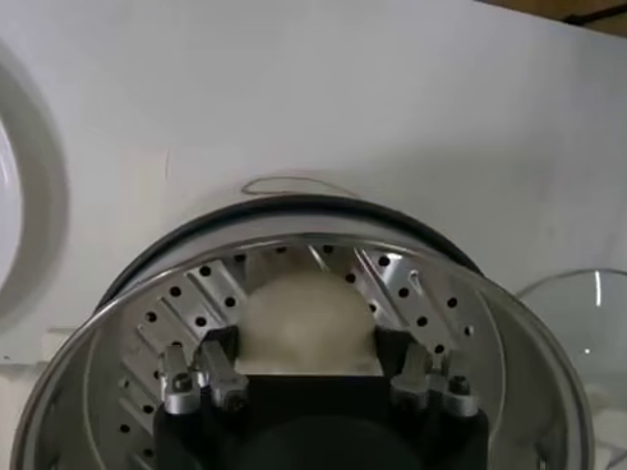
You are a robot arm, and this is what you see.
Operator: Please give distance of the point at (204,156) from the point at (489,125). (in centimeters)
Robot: The vector from the point at (204,156) to the point at (489,125) has a length of 26.8 cm.
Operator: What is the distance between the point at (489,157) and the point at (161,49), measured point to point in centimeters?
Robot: The real-world distance between the point at (489,157) and the point at (161,49) is approximately 31.6 cm.
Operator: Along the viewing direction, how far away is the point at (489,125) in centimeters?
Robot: The point at (489,125) appears at a camera distance of 40.6 cm.
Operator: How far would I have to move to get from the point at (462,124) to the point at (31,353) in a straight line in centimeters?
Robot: The distance separating the point at (462,124) and the point at (31,353) is roughly 47.6 cm.
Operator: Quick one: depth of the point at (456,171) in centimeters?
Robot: From the viewpoint of this photo, the point at (456,171) is 41.4 cm away.
